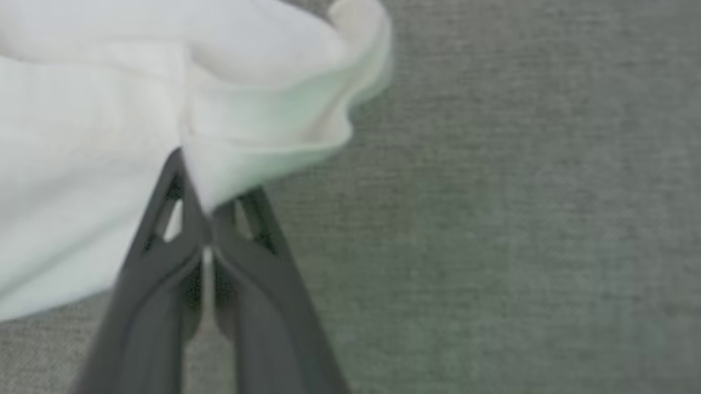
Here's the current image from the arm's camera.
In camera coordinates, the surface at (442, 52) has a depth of 13.4 cm.
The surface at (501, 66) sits 13.5 cm from the camera.
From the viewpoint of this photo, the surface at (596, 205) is 13.6 cm away.
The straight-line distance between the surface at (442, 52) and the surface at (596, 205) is 4.4 cm.
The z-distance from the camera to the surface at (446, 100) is 13.4 cm.
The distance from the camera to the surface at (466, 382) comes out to 13.6 cm.
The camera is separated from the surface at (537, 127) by 13.5 cm.
